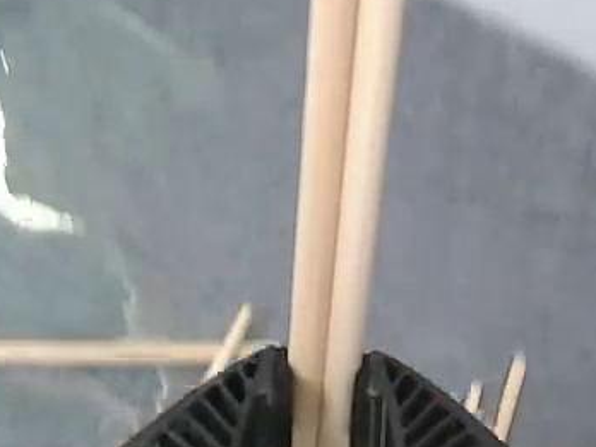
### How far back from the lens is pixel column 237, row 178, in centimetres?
approx. 36.4 centimetres

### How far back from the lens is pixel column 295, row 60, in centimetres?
approx. 39.9 centimetres

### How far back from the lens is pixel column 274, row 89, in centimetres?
approx. 38.9 centimetres

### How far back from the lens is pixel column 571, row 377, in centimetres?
approx. 31.9 centimetres

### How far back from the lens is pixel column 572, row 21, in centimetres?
approx. 37.4 centimetres

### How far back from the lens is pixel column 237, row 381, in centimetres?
approx. 11.9 centimetres

